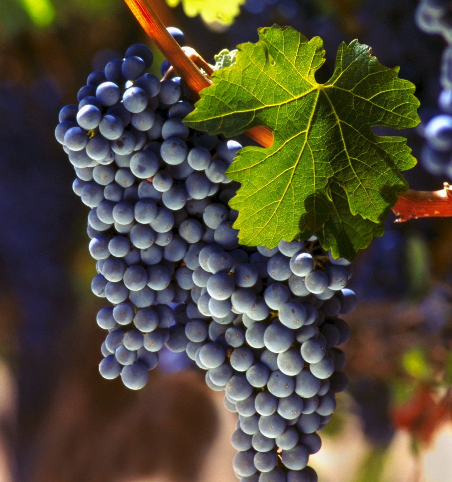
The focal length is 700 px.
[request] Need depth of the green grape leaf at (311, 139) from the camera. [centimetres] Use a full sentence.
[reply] The distance from the camera to the green grape leaf at (311, 139) is 29.9 centimetres.
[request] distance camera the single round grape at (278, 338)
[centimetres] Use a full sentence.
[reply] From the viewpoint of this photo, the single round grape at (278, 338) is 30.5 centimetres away.
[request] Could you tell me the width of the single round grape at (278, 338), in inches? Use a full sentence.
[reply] For the single round grape at (278, 338), the width is 0.5 inches.
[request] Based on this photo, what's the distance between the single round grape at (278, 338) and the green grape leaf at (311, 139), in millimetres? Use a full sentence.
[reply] The 3D distance between the single round grape at (278, 338) and the green grape leaf at (311, 139) comes to 87 millimetres.
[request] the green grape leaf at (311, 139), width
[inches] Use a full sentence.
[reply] The green grape leaf at (311, 139) has a width of 4.0 inches.
